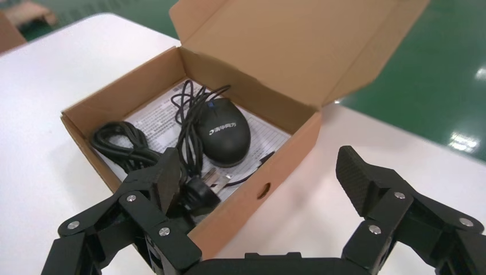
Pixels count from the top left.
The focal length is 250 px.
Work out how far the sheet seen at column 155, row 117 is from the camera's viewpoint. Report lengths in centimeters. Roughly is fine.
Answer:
35
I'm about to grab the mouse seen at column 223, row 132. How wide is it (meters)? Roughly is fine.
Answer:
0.06
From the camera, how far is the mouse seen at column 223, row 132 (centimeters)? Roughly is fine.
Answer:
28
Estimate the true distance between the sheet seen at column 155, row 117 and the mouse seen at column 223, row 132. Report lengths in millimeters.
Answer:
130
